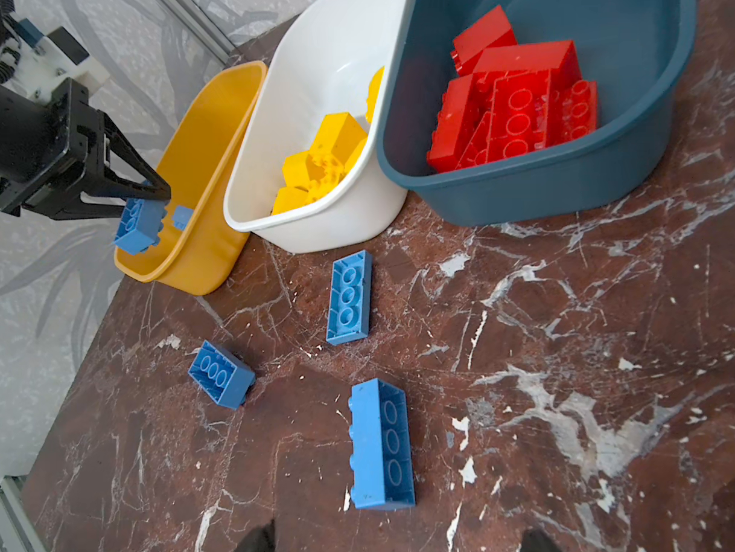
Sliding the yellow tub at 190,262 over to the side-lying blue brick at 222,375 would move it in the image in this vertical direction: down.
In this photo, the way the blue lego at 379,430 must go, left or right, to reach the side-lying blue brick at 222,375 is left.
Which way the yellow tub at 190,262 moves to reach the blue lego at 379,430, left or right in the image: right.
